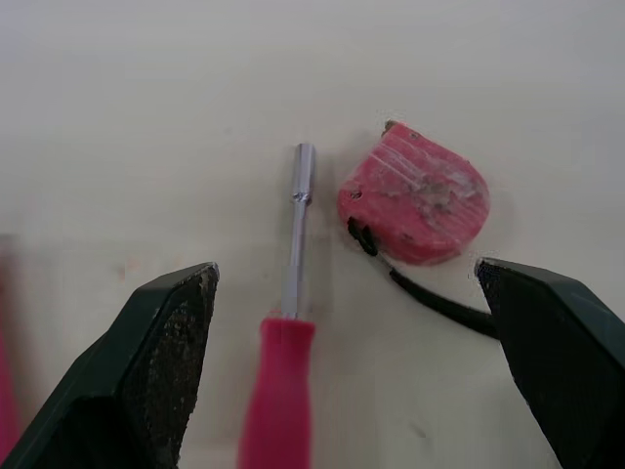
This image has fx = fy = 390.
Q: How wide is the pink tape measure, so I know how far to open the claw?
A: 54 mm.
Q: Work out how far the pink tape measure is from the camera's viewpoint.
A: 155 mm.
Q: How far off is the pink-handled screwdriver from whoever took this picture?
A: 138 mm.
